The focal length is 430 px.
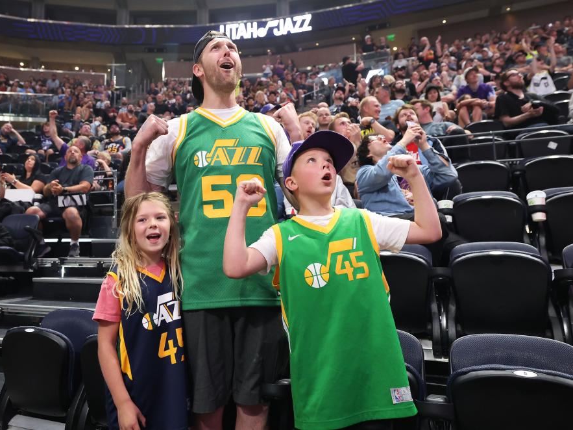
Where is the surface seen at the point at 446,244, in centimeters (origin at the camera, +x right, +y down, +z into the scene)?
(119, 22, 319)

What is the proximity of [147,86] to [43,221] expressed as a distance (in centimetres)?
1561

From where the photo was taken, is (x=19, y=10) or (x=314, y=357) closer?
(x=314, y=357)

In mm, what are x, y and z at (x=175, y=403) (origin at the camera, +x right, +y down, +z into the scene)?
(-392, 663, 1516)

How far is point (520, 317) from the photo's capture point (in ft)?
7.55

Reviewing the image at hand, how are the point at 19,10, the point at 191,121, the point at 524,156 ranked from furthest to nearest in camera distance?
1. the point at 19,10
2. the point at 524,156
3. the point at 191,121

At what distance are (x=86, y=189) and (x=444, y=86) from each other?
7.54 metres

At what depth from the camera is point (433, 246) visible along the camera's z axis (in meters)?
3.14

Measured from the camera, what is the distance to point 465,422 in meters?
1.46

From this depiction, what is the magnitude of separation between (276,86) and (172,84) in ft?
17.4

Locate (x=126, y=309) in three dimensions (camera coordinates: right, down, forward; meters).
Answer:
(-0.60, 0.35, 1.62)

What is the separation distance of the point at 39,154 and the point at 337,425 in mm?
9949

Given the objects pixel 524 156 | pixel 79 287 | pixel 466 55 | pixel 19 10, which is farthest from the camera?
pixel 19 10

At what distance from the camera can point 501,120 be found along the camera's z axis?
18.6 ft

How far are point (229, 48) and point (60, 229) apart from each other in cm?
450

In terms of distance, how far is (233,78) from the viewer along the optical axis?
69.0 inches

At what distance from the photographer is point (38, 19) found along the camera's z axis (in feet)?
67.2

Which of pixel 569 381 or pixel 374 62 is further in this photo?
pixel 374 62

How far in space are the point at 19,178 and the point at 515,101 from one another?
7.85 metres

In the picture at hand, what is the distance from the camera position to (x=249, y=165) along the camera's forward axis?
1644mm

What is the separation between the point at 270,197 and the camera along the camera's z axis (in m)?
1.71

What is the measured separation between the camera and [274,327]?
156 centimetres
